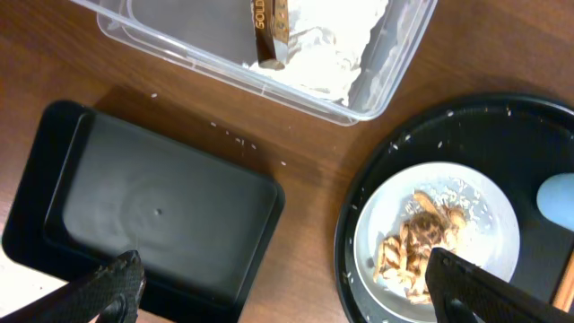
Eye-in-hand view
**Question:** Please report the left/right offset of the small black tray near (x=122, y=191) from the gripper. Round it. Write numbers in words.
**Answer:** twenty centimetres left

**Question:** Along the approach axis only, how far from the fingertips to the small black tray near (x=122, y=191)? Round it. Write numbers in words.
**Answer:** twenty-three centimetres

